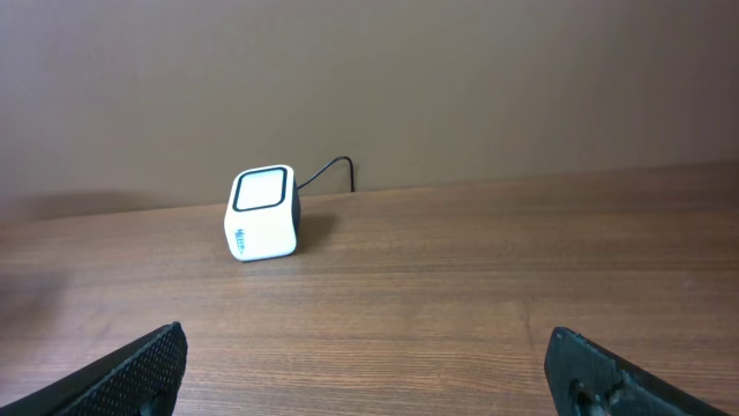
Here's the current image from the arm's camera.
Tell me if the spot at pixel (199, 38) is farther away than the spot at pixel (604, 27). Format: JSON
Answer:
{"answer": true}
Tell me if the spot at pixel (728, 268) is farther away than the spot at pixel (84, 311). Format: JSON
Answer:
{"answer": false}
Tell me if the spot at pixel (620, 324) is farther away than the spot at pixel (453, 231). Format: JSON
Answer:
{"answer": false}
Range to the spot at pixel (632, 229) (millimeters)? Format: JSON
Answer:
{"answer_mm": 434}
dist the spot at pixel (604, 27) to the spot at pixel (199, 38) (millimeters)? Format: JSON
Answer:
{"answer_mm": 568}
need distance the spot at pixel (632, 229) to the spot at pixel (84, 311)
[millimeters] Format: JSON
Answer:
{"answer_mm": 662}
